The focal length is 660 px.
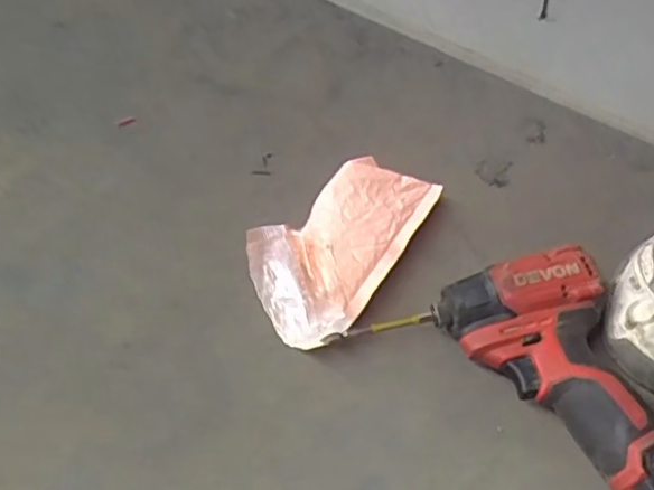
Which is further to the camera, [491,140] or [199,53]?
[199,53]

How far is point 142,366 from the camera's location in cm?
50.1

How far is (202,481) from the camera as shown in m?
0.446

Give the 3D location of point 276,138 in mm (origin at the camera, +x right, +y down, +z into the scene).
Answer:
(-51, -107, 661)

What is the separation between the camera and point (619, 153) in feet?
2.034

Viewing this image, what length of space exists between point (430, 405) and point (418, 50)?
0.441 m

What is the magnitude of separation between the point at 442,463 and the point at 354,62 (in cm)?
47.2

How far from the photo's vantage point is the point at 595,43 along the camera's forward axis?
754mm

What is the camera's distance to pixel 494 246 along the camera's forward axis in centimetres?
56.2

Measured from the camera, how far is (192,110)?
2.353 feet

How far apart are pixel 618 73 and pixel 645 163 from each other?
0.529 feet

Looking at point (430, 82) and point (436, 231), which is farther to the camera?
point (430, 82)

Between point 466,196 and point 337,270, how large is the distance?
0.531ft

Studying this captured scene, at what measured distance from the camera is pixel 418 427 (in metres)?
0.463

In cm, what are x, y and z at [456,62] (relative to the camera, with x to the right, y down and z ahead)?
(14.6, -20.7, 74.0)

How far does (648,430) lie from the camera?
405 millimetres

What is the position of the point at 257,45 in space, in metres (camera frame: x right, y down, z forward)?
(-0.084, -0.240, 0.791)

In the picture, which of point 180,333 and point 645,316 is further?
point 180,333

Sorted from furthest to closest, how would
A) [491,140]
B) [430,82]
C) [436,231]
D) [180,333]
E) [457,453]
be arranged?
[430,82]
[491,140]
[436,231]
[180,333]
[457,453]

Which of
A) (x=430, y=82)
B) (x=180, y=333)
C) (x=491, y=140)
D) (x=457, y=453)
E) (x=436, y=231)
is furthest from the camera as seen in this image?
(x=430, y=82)

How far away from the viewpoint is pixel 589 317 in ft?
1.532

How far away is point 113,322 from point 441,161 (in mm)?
329

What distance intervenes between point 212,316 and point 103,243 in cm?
13.1
